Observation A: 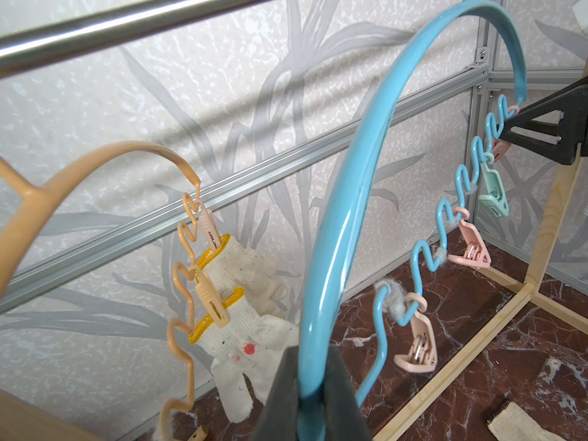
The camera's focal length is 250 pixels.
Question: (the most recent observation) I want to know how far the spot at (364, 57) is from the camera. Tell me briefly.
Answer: The depth of the spot at (364, 57) is 43.6 cm.

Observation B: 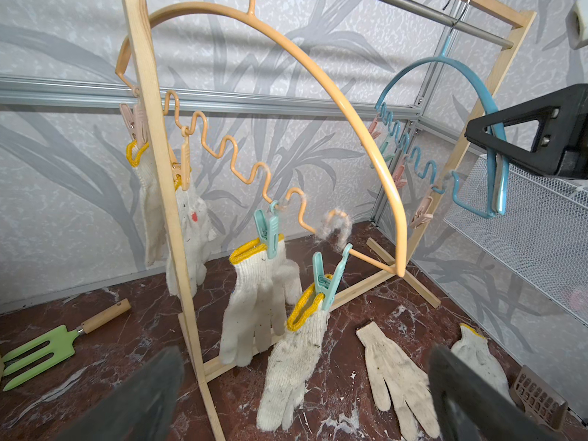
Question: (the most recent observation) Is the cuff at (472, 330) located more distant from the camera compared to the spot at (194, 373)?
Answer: yes

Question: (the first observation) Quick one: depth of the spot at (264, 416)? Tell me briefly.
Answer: The camera is separated from the spot at (264, 416) by 6.4 cm.

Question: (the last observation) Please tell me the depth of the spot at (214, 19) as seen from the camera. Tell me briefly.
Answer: The spot at (214, 19) appears at a camera distance of 43.1 cm.

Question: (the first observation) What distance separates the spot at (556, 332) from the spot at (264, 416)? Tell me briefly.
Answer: The spot at (264, 416) lies at a distance from the spot at (556, 332) of about 64.6 cm.

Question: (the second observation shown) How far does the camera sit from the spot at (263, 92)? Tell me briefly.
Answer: The spot at (263, 92) is at a depth of 54.1 cm.

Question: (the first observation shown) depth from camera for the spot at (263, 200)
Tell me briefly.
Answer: The spot at (263, 200) is at a depth of 47.9 cm.

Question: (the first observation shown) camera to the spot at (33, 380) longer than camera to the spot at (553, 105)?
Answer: yes

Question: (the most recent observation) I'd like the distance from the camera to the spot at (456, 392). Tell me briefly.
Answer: The spot at (456, 392) lies at roughly 7.4 cm from the camera.

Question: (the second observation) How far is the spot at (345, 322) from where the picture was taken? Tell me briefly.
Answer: The distance between the lens and the spot at (345, 322) is 60.1 cm.

